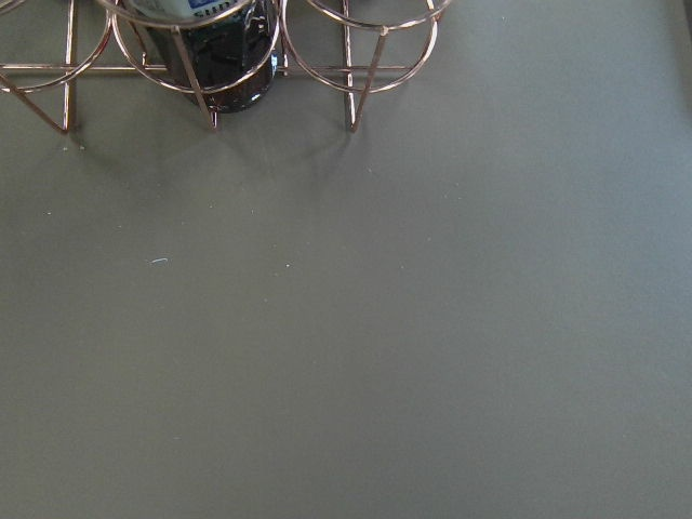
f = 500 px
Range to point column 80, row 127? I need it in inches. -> The camera is 12.3 inches from point column 80, row 127.
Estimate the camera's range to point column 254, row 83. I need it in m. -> Close to 0.300 meters.
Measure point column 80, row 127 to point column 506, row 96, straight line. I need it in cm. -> That's roughly 28.0 centimeters.
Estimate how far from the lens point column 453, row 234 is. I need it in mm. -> That's 329 millimeters.
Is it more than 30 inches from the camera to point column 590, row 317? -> No
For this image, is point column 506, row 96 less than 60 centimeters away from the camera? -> Yes
